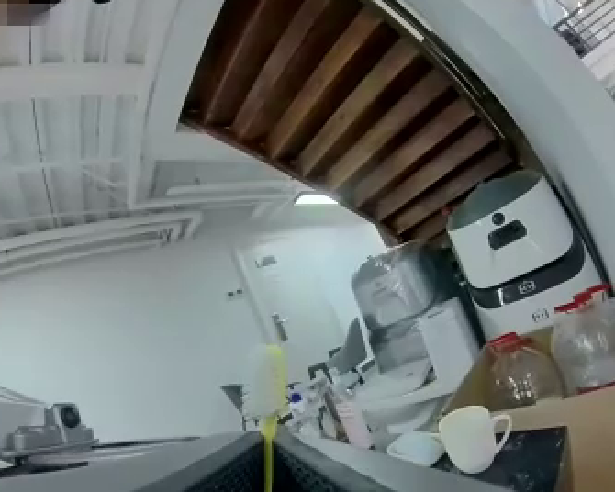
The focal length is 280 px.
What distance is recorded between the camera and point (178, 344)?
234.4 centimetres

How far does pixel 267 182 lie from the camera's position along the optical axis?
2862 mm

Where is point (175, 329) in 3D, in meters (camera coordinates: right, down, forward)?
(-1.273, 0.782, 2.391)

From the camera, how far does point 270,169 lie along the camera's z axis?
2984 millimetres

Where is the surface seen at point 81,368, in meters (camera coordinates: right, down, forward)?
(-1.955, 0.996, 1.771)

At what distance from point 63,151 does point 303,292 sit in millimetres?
2857

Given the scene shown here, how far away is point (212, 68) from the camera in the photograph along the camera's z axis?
1.611 metres

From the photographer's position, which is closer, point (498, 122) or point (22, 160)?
point (22, 160)

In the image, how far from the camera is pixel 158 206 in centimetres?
222.3

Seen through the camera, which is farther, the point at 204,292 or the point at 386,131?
the point at 204,292

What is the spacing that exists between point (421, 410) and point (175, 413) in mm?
2078

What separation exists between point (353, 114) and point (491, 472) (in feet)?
6.230

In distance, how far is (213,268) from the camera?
9.618 feet

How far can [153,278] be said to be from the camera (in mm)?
2516

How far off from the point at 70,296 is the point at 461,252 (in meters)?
3.016

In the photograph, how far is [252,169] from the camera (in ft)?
9.272

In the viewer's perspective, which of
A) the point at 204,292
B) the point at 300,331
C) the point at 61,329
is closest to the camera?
the point at 61,329

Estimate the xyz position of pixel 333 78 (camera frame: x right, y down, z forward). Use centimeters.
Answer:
(16.8, -99.4, 158.4)

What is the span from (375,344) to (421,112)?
4.962ft

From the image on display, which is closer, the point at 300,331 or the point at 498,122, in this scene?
the point at 498,122

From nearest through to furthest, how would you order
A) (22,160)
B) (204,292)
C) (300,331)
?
1. (22,160)
2. (204,292)
3. (300,331)

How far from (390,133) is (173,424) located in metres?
2.915

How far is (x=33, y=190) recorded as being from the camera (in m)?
1.575
